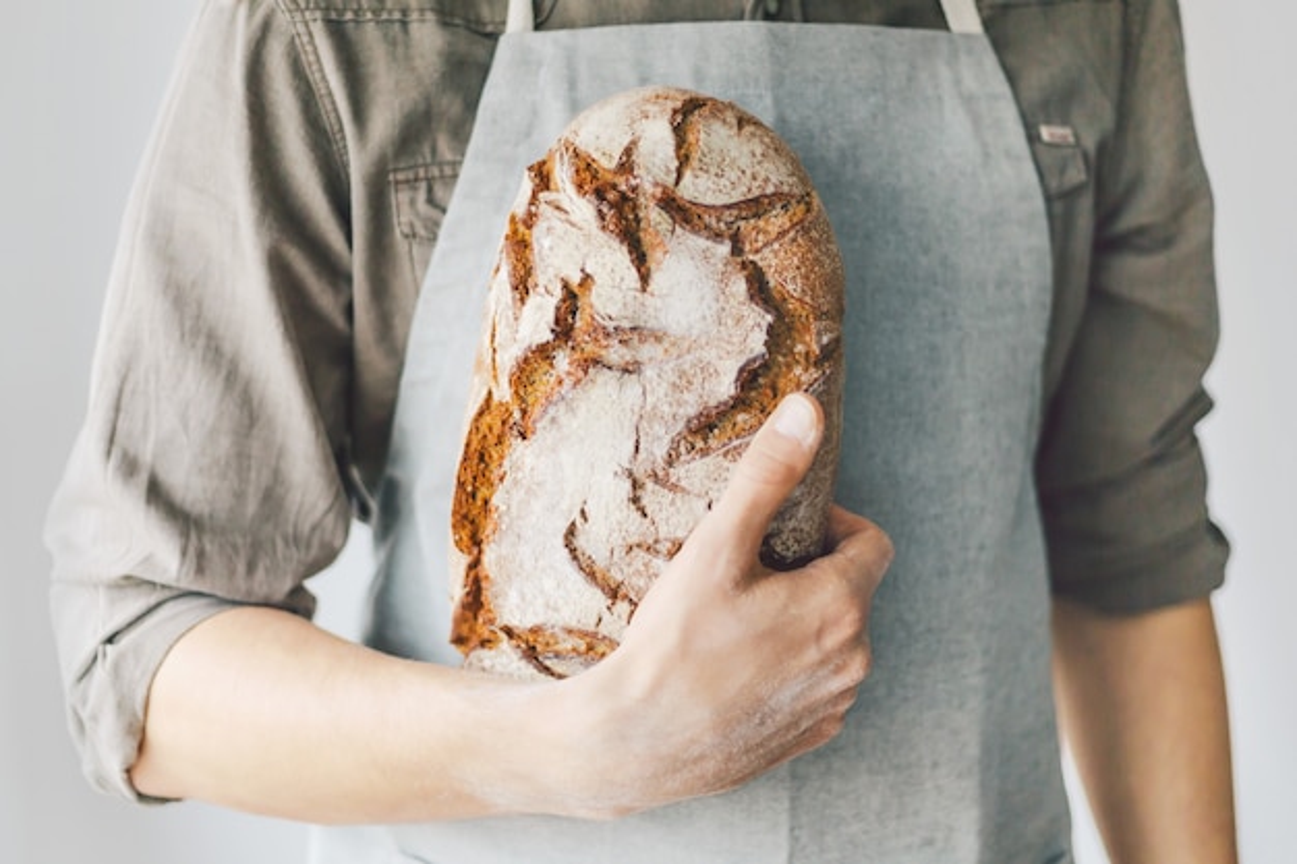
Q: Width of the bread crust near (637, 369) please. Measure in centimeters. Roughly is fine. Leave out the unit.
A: 15
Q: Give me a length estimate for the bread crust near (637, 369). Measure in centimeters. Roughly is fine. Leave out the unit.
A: 25
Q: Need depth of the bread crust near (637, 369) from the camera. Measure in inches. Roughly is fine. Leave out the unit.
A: 33
